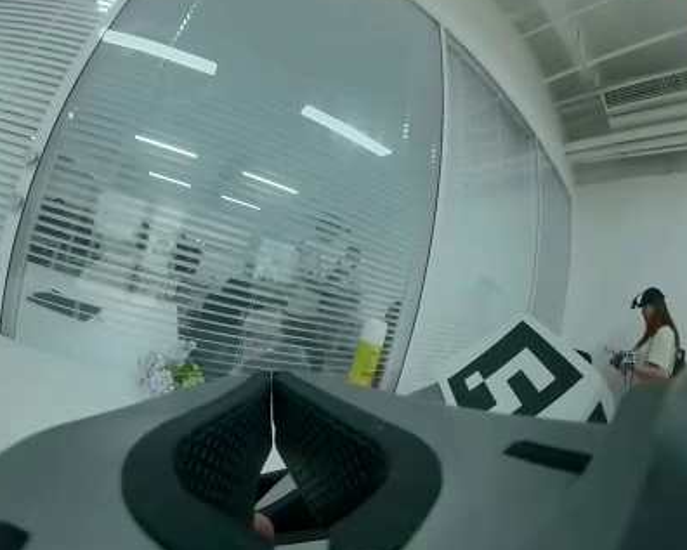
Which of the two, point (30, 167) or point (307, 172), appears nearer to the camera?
point (30, 167)

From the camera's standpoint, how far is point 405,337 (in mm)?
862

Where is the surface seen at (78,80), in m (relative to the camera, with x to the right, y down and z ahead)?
(-0.514, -0.406, 0.267)

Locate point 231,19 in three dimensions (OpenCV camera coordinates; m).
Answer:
(-0.237, -0.654, 0.445)

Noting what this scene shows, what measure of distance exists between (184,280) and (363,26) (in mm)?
978

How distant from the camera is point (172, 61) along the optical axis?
1.261 feet

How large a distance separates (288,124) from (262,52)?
0.694ft

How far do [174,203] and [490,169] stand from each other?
1.288 metres

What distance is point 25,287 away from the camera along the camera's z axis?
0.265 meters

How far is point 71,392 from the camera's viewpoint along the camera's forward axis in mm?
285

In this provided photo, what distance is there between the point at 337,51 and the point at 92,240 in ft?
2.717

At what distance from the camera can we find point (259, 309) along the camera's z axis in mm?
569

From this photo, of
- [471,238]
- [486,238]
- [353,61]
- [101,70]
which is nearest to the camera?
[101,70]

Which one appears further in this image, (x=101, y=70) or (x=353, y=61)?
(x=353, y=61)

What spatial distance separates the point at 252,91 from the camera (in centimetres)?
50.5

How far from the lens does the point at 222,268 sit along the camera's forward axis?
51.1 cm

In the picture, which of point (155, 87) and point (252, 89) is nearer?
point (155, 87)

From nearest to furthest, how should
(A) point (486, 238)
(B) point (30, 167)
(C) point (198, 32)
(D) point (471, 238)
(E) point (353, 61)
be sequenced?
(B) point (30, 167) < (C) point (198, 32) < (E) point (353, 61) < (D) point (471, 238) < (A) point (486, 238)

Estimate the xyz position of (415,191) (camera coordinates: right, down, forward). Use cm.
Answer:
(23.7, -25.9, 83.5)

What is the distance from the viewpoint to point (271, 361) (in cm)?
59.9

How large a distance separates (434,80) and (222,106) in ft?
2.829

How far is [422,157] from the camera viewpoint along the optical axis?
85.0cm

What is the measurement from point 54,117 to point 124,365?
0.544 m
